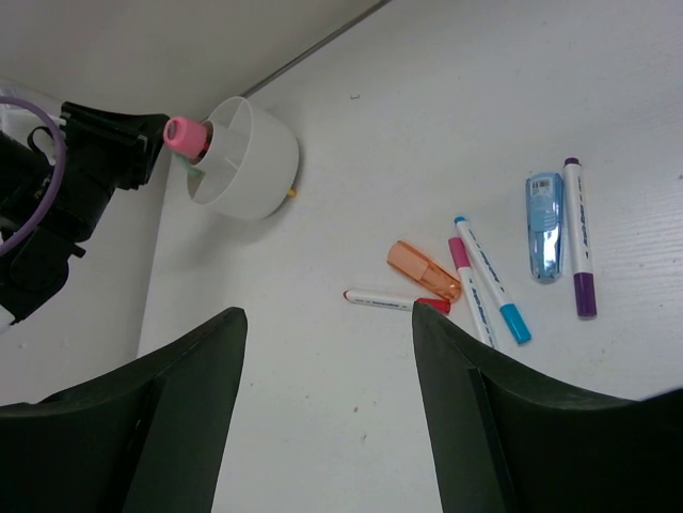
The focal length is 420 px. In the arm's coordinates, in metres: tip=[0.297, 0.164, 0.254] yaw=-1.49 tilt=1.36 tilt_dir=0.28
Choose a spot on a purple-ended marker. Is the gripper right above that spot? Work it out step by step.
Purple-ended marker: pixel (574, 189)
Where the gripper would land: (551, 377)
Error right in the image ~ 0.048 m
Error up in the image ~ 0.133 m
Image right, in the arm's axes = (cos(yaw), sin(yaw)) = (cos(-1.49), sin(-1.49)) = (0.081, -0.997)
Image up, in the arm's axes = (-sin(yaw), cos(yaw)) = (0.997, 0.081)
Move = error right * image right + error up * image up = 0.048 * (0.081, -0.997) + 0.133 * (0.997, 0.081) = (0.136, -0.037) m
Goal = tip + move = (0.297, 0.164) + (0.136, -0.037) = (0.433, 0.127) m
Length of the move = sqrt(0.136**2 + (-0.037)**2) = 0.141 m
Lined up (within 0.02 m)? 0.141 >= 0.02, so no
